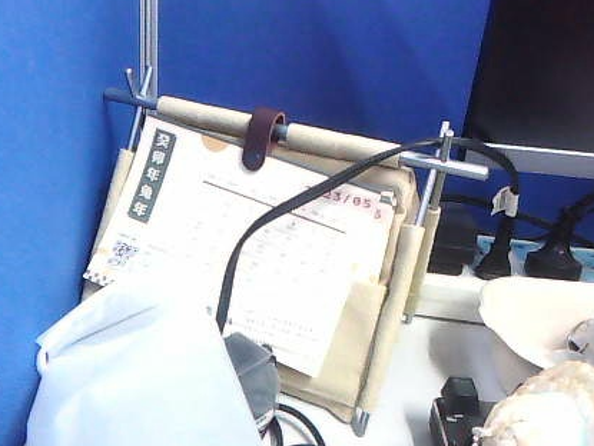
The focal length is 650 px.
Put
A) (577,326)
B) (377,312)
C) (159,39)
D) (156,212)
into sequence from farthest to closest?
(159,39)
(577,326)
(156,212)
(377,312)

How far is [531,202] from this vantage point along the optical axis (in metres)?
0.56

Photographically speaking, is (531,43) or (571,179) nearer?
(531,43)

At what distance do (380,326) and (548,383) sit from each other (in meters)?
0.11

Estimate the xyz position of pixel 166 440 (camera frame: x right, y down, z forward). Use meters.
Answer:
(-0.053, 0.089, 0.266)

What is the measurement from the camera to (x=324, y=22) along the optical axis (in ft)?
1.72

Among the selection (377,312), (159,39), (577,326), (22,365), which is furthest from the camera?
(159,39)

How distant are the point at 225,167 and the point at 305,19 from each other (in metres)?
0.19

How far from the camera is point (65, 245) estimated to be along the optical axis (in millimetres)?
371

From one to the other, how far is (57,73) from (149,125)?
0.274 ft

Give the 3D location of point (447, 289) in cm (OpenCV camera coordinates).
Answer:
(10.9, 4.8, 47.9)

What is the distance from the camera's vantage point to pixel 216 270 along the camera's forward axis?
38.7 centimetres

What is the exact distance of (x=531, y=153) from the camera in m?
0.41

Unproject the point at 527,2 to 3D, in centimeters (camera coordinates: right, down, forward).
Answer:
(13.0, -12.5, 37.3)

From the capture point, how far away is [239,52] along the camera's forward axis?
1.759 feet

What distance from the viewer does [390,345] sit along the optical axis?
1.215 ft

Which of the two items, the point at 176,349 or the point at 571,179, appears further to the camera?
the point at 571,179

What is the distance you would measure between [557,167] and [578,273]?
0.11 metres

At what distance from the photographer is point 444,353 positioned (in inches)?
17.79

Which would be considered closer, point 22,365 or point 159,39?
point 22,365

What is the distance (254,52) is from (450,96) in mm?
167

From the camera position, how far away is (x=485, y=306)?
41.9 cm

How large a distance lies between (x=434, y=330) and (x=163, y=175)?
0.735 ft
